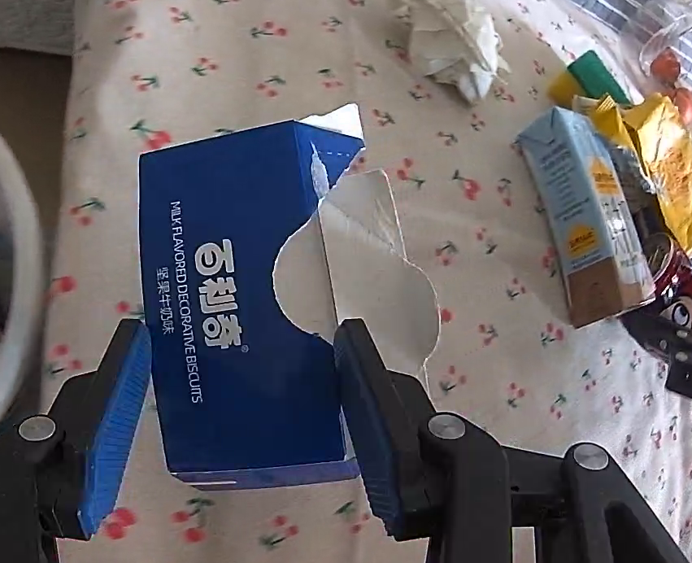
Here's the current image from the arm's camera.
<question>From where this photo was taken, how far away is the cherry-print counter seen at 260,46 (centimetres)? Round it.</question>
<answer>Roughly 23 cm.</answer>
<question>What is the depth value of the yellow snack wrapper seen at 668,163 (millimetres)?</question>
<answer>The yellow snack wrapper seen at 668,163 sits about 279 mm away.</answer>
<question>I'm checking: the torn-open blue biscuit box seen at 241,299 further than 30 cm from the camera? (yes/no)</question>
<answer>no</answer>
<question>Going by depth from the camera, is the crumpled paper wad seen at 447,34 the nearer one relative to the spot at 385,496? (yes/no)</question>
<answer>no</answer>
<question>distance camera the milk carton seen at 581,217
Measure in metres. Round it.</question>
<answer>Close to 0.26 m.</answer>
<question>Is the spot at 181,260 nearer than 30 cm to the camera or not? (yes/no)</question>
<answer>yes</answer>
